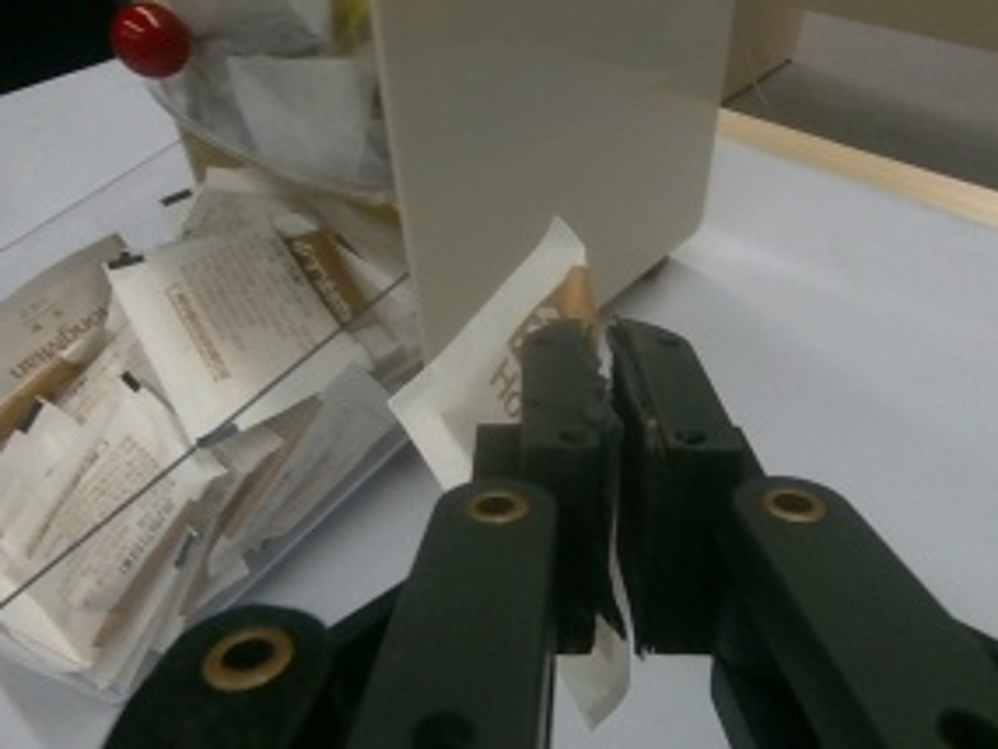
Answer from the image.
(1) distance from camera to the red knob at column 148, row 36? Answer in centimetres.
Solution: Somewhere near 17.7 cm.
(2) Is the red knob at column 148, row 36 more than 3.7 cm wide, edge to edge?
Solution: nope
